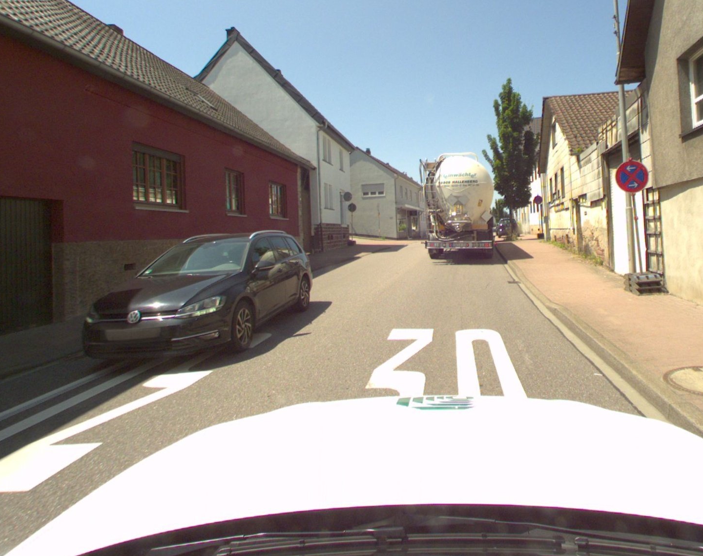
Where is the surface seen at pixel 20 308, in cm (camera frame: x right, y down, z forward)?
(-530, 40, 894)

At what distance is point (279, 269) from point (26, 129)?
16.2 ft

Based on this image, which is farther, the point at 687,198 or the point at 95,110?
the point at 95,110

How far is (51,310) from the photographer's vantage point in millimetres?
9530

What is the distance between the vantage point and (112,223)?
1071 centimetres

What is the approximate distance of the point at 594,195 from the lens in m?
12.3

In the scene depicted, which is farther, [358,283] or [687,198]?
[358,283]

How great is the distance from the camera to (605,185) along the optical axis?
1125 cm

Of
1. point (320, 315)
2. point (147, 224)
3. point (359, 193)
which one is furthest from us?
point (359, 193)

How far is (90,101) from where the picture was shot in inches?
393

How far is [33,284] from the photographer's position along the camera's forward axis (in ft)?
29.9

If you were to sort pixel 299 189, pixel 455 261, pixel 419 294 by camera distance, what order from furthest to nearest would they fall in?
pixel 299 189
pixel 455 261
pixel 419 294

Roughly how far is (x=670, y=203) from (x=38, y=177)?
35.0 feet

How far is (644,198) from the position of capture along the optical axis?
817cm

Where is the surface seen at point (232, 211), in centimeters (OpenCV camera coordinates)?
(-380, -225, 1645)

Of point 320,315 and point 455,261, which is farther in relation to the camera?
point 455,261

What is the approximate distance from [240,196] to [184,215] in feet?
12.9

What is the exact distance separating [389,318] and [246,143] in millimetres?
11652

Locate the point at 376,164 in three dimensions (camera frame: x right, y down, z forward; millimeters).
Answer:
(2778, -11522, 47778)

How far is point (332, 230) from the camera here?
1151 inches

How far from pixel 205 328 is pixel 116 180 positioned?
6247 mm

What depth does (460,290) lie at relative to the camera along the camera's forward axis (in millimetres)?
10105

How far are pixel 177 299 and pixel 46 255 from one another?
4.44m
